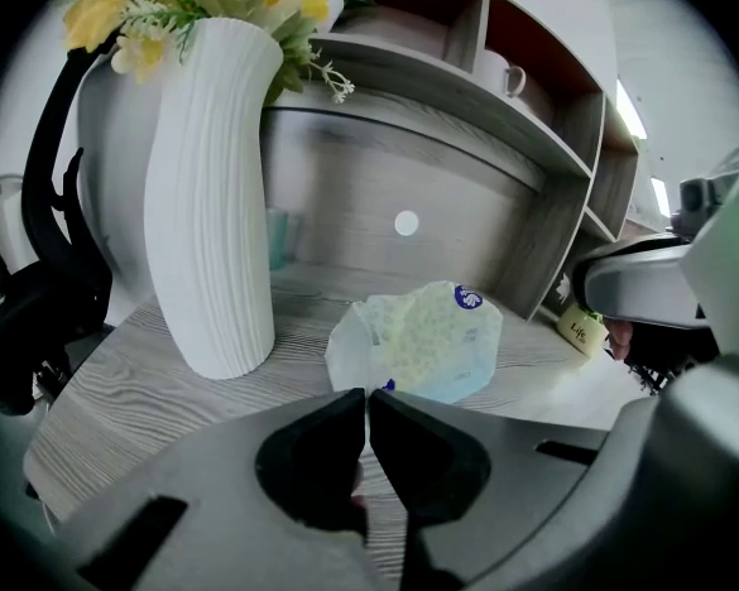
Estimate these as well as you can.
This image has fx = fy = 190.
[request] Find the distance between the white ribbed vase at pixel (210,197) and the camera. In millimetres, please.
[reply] 79
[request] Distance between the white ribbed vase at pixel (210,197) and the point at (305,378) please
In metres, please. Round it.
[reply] 0.16
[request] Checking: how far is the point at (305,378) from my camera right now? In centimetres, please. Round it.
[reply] 16
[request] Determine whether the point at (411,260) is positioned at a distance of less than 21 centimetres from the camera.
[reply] no
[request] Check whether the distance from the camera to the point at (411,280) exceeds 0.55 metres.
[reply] no
